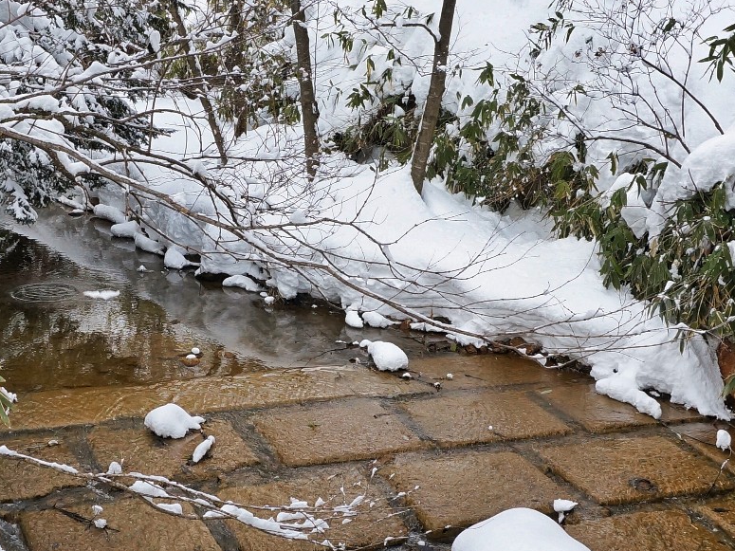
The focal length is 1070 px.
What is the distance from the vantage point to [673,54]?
578 centimetres

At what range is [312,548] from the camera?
10.5 ft

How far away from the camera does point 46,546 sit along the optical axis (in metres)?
3.07

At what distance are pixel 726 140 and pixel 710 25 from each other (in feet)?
4.34

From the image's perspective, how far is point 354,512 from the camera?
3.39 metres

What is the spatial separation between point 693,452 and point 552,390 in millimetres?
729

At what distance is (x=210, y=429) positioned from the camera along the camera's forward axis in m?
3.94

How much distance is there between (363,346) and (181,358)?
893mm

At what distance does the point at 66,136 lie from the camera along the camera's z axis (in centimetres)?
332

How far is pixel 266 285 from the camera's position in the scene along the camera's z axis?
6.23 m

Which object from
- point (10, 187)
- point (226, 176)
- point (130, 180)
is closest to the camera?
point (130, 180)

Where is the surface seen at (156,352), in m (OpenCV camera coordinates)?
(-1.04, 0.38, 5.20)

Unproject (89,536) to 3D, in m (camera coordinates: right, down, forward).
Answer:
(-0.83, 0.78, 3.13)

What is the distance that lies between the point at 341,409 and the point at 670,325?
1.48m

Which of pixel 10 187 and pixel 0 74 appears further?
pixel 10 187

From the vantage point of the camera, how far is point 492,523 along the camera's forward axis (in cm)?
323

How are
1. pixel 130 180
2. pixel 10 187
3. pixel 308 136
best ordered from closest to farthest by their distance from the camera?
pixel 130 180
pixel 10 187
pixel 308 136

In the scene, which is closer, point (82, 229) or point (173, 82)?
point (173, 82)

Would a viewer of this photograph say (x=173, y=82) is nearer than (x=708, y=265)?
Yes

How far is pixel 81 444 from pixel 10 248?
3.40 meters

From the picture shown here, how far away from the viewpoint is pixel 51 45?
5682mm

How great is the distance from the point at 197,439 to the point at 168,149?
13.4 feet

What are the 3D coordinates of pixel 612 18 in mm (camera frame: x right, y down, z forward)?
(1288, -1362, 5786)
